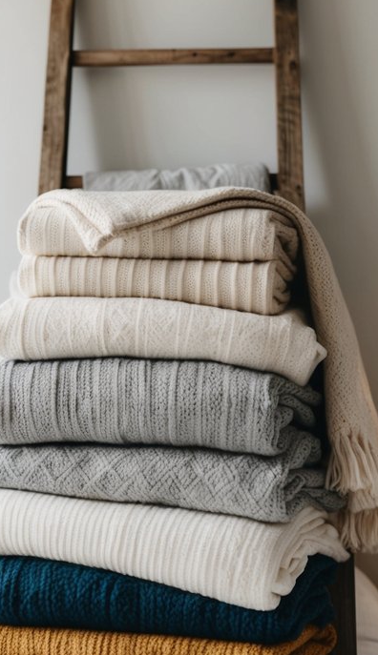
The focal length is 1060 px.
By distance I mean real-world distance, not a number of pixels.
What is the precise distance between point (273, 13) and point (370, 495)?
101 centimetres

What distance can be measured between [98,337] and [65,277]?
8cm

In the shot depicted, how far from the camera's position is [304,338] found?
0.98m

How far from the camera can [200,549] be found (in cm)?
93

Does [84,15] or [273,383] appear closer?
[273,383]

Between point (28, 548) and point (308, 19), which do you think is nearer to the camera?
point (28, 548)

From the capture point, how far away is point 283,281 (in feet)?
3.43

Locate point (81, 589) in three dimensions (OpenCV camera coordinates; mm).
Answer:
(-101, 247, 975)

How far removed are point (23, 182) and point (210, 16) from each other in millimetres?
422

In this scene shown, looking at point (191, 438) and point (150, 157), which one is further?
point (150, 157)

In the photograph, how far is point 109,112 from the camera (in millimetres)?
1864

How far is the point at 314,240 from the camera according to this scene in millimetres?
1081

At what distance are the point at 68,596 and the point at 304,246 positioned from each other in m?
0.42

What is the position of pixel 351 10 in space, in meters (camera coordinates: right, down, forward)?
(0.27, -0.52, 1.83)

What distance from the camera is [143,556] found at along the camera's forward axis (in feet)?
3.13

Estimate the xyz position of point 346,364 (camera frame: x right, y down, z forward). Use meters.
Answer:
(0.16, 0.04, 1.07)

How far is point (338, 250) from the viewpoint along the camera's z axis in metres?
1.82

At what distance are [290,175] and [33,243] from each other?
0.76 metres

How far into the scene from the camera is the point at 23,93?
1886mm

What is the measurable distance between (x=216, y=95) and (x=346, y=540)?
3.14 ft

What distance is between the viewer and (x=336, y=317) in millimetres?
1069
